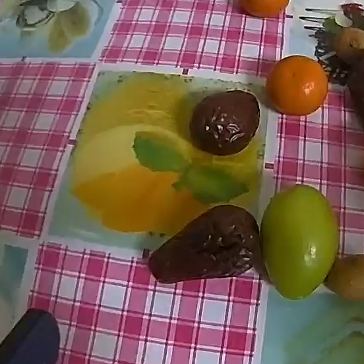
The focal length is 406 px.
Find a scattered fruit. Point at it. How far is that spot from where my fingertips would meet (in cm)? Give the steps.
Where the fingertips would meet: at (222, 298), depth ~ 13.1 cm
Scattered fruit: at (298, 239), depth ~ 17.6 cm
Ahead = object depth - fingertip depth = 17.6 - 13.1 = 4.5 cm
Right of the fingertips ~ 3.3 cm
Down from the fingertips ~ -1.4 cm
Distance = sqrt(ahead**2 + right**2 + down**2) = sqrt(4.5**2 + 3.3**2 + (-1.4)**2) = 5.8 cm
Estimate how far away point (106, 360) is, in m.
0.183
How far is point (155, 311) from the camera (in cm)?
19.4
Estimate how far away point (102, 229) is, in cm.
20.9
